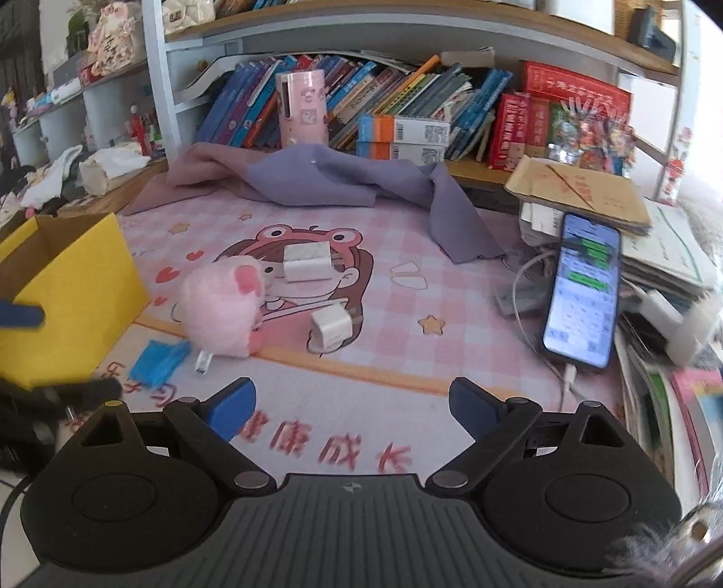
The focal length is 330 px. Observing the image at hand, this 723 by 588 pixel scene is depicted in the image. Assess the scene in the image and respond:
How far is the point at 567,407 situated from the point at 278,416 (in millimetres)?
239

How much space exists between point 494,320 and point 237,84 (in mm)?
646

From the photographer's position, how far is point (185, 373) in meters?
0.272

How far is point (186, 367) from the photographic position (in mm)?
277

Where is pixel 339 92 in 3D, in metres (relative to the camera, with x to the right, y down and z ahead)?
(-0.019, -0.373, 0.522)

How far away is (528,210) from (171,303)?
1.350 feet

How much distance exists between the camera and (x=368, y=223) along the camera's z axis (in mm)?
455

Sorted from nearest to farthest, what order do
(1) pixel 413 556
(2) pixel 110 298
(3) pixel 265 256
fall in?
(1) pixel 413 556, (2) pixel 110 298, (3) pixel 265 256

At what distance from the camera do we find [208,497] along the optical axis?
48 mm

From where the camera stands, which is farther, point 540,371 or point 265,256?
point 265,256

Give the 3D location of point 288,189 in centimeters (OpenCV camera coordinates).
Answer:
(-9.1, -16.5, 47.5)

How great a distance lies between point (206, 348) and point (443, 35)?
70.5 cm

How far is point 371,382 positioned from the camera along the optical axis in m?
0.266

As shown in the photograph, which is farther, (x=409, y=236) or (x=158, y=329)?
(x=409, y=236)

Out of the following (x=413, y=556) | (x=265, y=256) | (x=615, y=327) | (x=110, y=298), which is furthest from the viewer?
(x=265, y=256)

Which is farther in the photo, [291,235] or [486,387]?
[291,235]

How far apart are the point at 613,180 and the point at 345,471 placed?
18.55 inches

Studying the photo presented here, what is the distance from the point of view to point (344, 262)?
391 millimetres

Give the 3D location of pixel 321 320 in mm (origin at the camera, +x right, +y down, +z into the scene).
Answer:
(-24, 17, 284)

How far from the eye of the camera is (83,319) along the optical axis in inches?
9.88

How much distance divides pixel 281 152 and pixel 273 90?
0.668 ft

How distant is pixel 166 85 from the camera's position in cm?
50.4

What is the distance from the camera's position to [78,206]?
0.497 meters
